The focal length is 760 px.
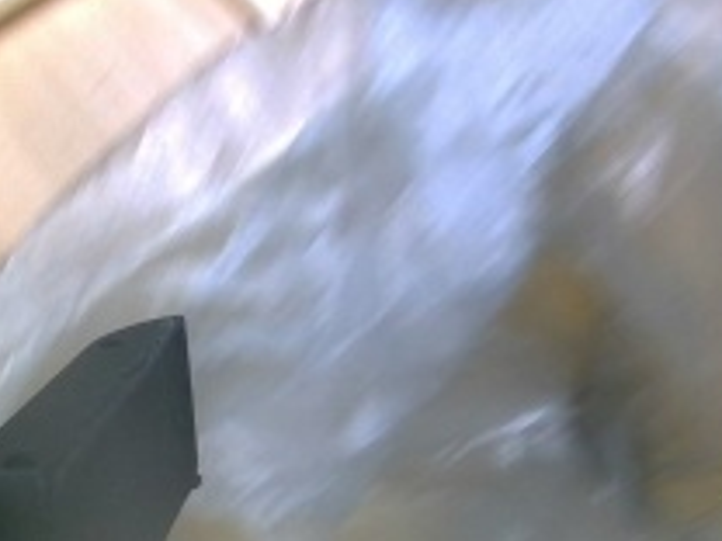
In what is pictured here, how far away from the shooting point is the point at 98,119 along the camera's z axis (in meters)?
0.31

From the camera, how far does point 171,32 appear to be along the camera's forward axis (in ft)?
1.07

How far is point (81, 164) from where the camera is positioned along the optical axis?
30.7cm

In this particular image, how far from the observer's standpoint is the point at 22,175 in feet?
1.01

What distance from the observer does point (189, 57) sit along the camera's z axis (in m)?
0.32

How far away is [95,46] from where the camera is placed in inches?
12.90

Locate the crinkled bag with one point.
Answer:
[446,244]

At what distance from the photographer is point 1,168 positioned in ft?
1.01
